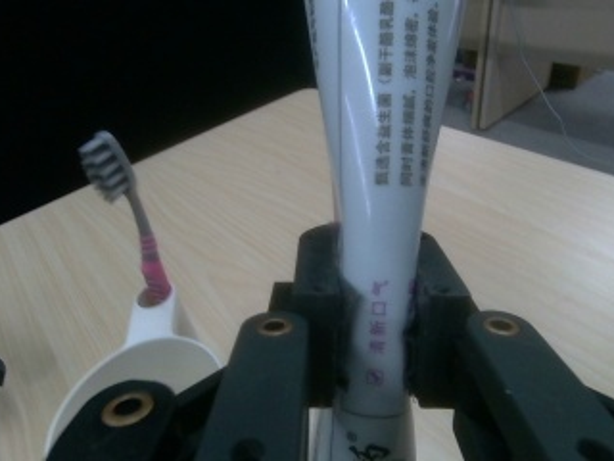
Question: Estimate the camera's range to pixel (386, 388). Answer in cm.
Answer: About 8.2 cm

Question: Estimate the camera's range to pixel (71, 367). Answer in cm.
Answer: About 32.9 cm

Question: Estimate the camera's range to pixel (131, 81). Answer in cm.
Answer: About 59.9 cm

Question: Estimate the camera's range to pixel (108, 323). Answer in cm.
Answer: About 35.8 cm

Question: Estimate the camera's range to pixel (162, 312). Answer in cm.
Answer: About 22.6 cm

